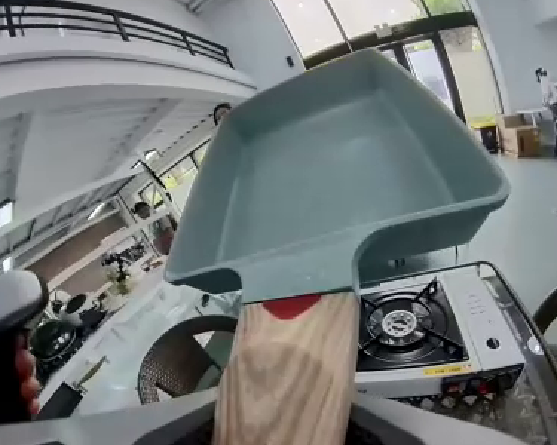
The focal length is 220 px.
[INFO] closer to viewer the bare stove at [421, 325] vs the surface at [104, 333]: bare stove at [421, 325]
[INFO] the surface at [382, 327] distance from lens (metres): 0.388
[INFO] point-to-point distance the surface at [278, 77]–the surface at [104, 333] (metres): 4.791
[INFO] the surface at [177, 362] z distance from camera (metres): 0.797
[INFO] the surface at [100, 331] rearward offset from the surface at [184, 356] (metres): 0.279
[INFO] the bare stove at [421, 325] / the surface at [263, 71] distance (metres): 5.071
